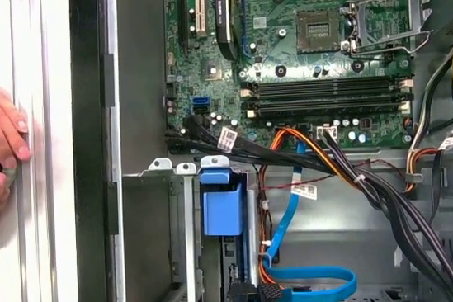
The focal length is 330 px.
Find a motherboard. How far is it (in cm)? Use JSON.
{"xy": [304, 50], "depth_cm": 32.6}
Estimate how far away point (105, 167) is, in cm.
19.3
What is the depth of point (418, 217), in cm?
24.0
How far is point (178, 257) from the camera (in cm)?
35.9
